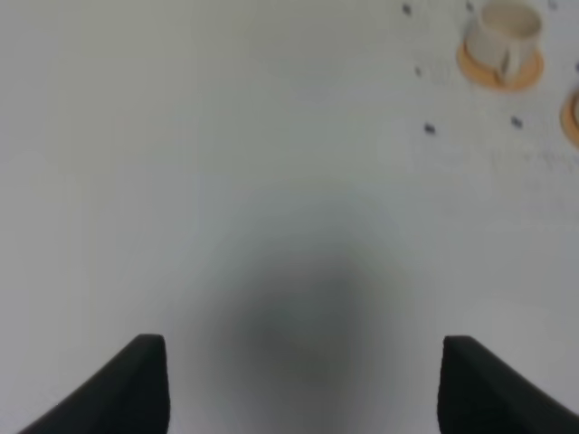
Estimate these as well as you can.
Prompt: Give me the depth of point (319,416). [centimetres] A rough figure will do.
Response: 34 cm

Prompt: Now determine: point (408,342) or point (416,152), which is farther from the camera?
Response: point (416,152)

Prompt: I'd like to know how much farther point (52,44) is than point (107,286) from where the camera is. [centimetres] A rough figure will do.
Response: 14 cm

Prompt: Estimate how far from the lens point (315,177) is. [centimetres] A rough figure will do.
Response: 44 cm

